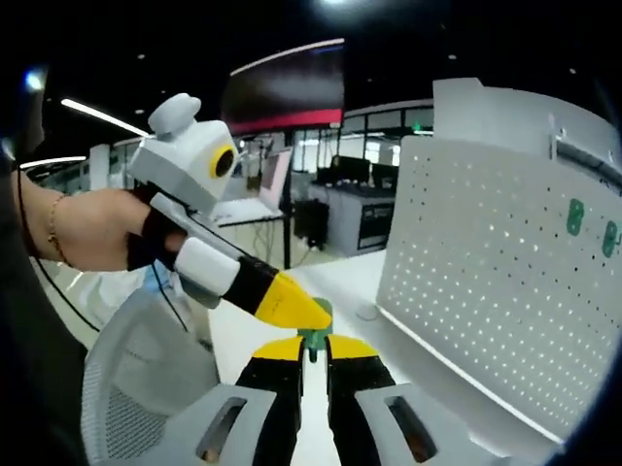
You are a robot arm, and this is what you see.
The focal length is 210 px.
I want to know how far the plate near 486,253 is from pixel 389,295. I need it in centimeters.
23 cm
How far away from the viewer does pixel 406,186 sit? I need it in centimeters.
34 cm
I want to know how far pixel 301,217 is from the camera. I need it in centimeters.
280 cm
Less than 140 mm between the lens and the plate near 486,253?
no
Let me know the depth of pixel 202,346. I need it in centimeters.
29 cm
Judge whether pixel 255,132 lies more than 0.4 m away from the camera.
yes
